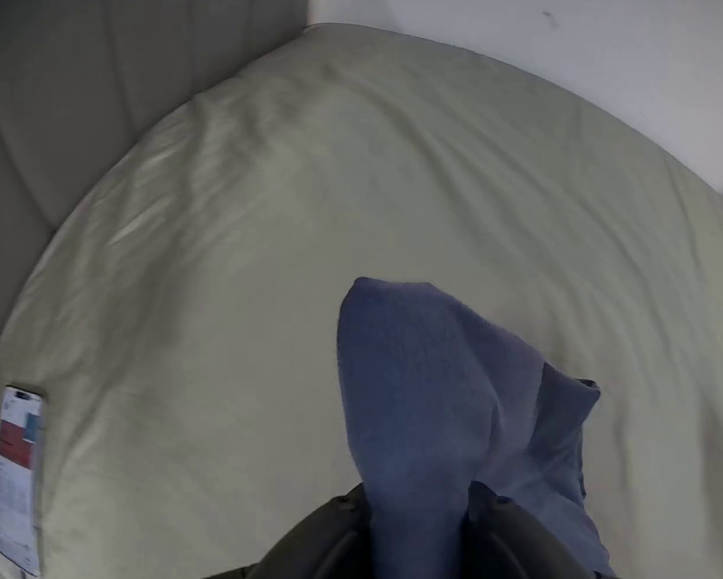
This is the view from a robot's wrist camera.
Prompt: For this image, determine the depth of the surface at <596, 428>. Tell me briefly.
Response: 8.5 inches.

Prompt: Give the range difference of the surface at <331, 96> relative to the surface at <624, 450>. Answer in a sentence.
Response: The surface at <331, 96> is farther by 10.7 inches.

Prompt: What is the true 3D distance from the surface at <260, 409> to the surface at <624, 450>? Tell me briefly.
Response: approx 12.1 inches

